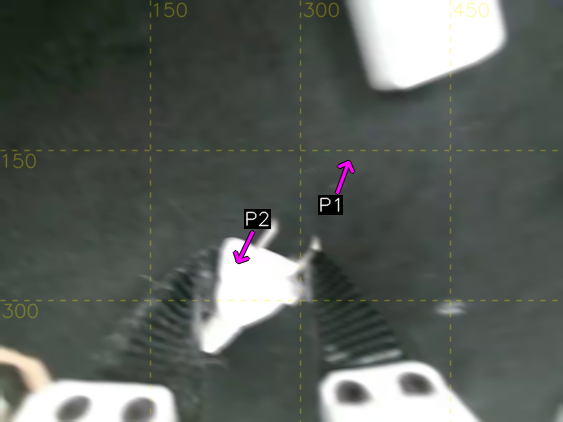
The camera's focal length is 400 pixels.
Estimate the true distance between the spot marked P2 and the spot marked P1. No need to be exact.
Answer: 48 millimetres
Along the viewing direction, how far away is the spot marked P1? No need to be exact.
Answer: 131 millimetres
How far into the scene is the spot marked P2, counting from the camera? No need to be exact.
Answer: 118 millimetres
